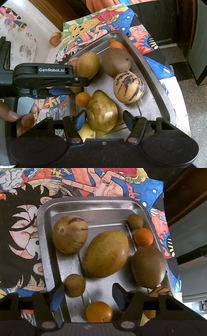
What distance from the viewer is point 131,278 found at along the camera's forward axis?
0.676ft

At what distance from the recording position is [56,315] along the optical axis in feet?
0.461

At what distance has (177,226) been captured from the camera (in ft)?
2.474

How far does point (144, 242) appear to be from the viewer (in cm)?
21.2

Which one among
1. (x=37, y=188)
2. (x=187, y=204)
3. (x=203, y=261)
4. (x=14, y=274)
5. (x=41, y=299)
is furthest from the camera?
(x=187, y=204)

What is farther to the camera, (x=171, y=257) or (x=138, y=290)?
(x=171, y=257)

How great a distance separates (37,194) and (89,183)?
3.89 inches

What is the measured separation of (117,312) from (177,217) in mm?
795

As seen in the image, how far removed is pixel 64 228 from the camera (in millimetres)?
154

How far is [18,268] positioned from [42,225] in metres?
0.069

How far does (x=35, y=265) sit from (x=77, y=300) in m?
0.073

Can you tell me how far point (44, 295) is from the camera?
9.5 cm

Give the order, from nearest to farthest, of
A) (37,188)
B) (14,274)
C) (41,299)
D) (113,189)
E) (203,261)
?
1. (41,299)
2. (14,274)
3. (37,188)
4. (113,189)
5. (203,261)

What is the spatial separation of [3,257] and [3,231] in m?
0.041

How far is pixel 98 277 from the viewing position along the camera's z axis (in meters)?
0.170

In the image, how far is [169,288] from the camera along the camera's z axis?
21.3 centimetres

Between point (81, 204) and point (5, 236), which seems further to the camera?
point (81, 204)

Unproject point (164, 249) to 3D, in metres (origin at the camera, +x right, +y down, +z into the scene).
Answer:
(0.122, -0.005, 0.252)

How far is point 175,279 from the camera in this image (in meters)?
0.239

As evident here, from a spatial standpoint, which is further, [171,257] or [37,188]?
[171,257]

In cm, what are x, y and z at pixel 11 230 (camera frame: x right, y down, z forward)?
(-13.2, -3.2, 16.0)

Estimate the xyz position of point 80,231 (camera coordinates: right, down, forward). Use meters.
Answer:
(-0.027, -0.024, 0.157)

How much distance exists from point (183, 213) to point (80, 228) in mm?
788
